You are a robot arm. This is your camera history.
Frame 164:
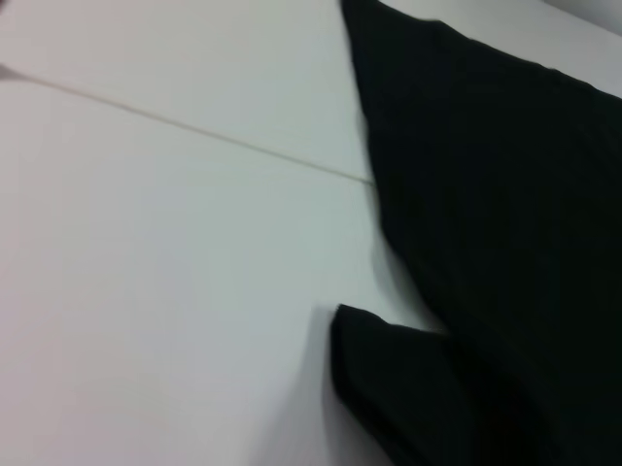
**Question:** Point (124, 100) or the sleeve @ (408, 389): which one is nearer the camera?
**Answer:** sleeve @ (408, 389)

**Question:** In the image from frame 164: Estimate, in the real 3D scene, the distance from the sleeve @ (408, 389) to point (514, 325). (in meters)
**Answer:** 0.086

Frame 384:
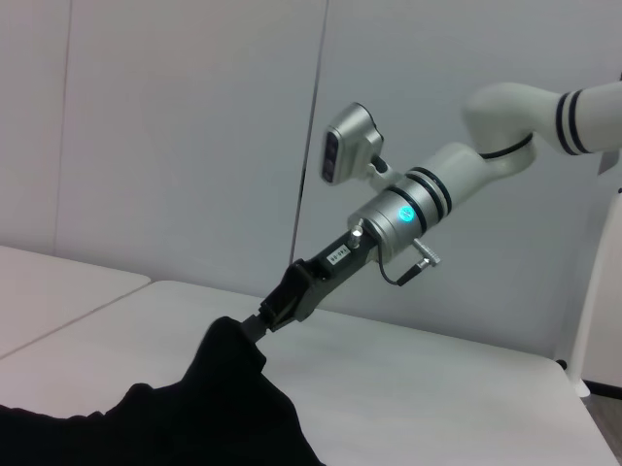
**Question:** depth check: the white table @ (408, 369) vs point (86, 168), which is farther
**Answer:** point (86, 168)

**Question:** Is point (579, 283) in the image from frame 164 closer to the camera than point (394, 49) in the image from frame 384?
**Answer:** Yes.

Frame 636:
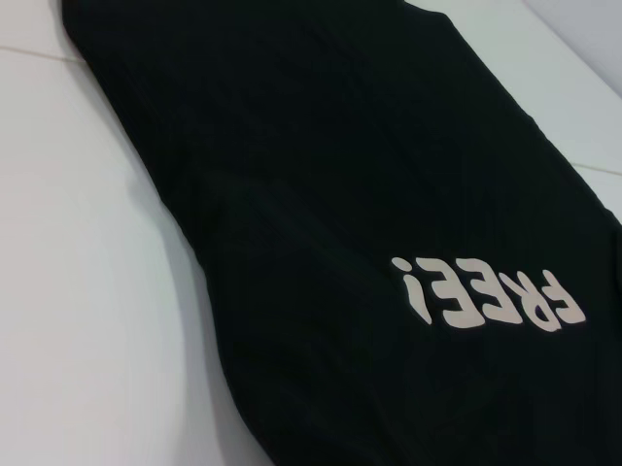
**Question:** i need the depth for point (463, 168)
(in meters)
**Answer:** 0.505

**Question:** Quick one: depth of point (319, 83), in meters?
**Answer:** 0.482

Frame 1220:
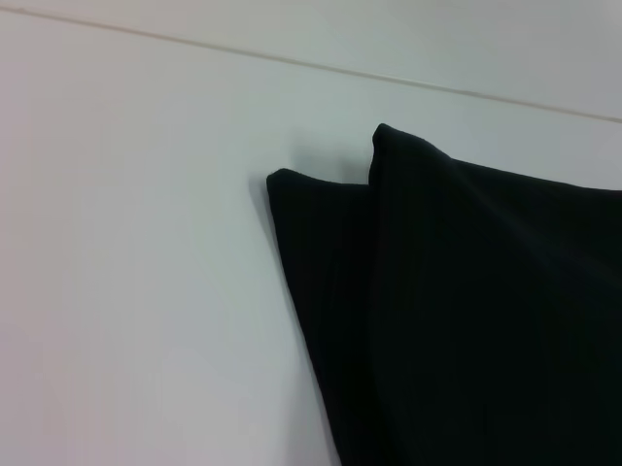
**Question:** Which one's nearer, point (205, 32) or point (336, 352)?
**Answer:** point (336, 352)

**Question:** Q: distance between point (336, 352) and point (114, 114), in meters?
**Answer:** 0.149

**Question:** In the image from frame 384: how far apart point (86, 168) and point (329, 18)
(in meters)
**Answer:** 0.413

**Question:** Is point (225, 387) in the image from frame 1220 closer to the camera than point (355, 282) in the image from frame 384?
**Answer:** Yes.

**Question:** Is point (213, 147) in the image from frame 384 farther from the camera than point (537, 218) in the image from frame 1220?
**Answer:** Yes.

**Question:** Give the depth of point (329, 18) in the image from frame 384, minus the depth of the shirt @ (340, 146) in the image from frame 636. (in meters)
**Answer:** 0.347

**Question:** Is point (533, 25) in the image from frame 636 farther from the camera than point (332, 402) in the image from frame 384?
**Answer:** Yes.

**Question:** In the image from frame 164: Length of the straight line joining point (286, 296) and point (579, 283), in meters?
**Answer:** 0.200

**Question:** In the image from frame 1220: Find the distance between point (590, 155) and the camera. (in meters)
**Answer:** 0.413

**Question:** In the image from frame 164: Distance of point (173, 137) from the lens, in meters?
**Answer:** 0.326

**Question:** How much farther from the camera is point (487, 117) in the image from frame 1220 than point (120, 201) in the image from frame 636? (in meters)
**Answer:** 0.099

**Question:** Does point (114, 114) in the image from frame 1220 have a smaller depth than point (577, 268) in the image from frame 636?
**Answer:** Yes.

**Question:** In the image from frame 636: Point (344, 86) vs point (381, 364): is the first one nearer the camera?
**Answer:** No.

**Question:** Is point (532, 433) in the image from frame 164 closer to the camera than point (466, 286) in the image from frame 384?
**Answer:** Yes.

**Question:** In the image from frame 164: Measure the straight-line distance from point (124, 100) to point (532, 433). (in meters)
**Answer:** 0.264

